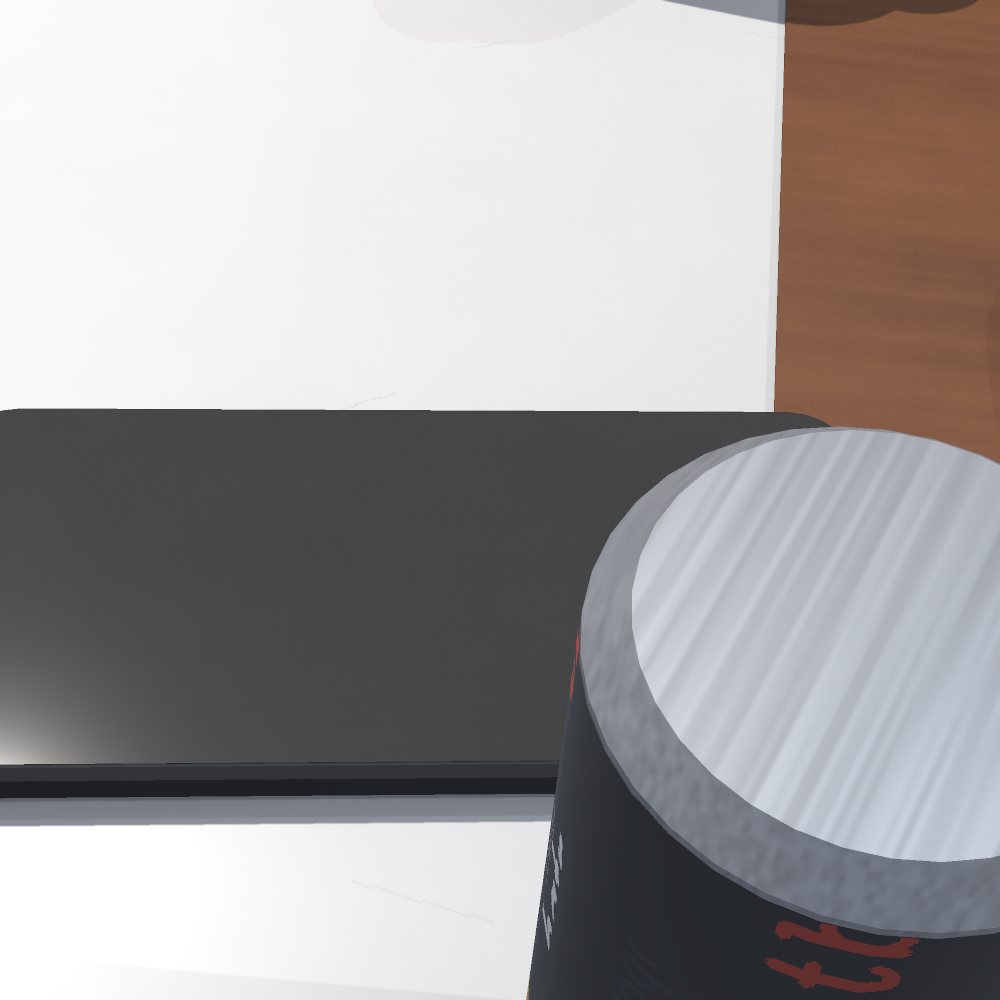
<question>camera to the spot at <902, 886> distance pls
A) 0.149m
B) 0.076m</question>
<answer>A) 0.149m</answer>
<question>Find the distance between the spot at <585, 463> and the spot at <854, 140>.
A) 0.120m
B) 0.178m</question>
<answer>A) 0.120m</answer>
<question>Camera distance of the spot at <854, 140>?
A) 0.599m
B) 0.286m
C) 0.414m</question>
<answer>C) 0.414m</answer>
<question>closer one? the spot at <585, 463> / the spot at <943, 464>
A) the spot at <585, 463>
B) the spot at <943, 464></question>
<answer>B) the spot at <943, 464></answer>
<question>Say the depth of the spot at <574, 542>.
A) 0.071m
B) 0.329m
C) 0.153m</question>
<answer>B) 0.329m</answer>
<question>What's the range from the camera to the spot at <141, 534>?
A) 0.644m
B) 2.532m
C) 0.325m
D) 1.277m</question>
<answer>C) 0.325m</answer>
<question>Find the distance between the spot at <554, 717> and the camera.
A) 0.458m
B) 0.306m</question>
<answer>B) 0.306m</answer>
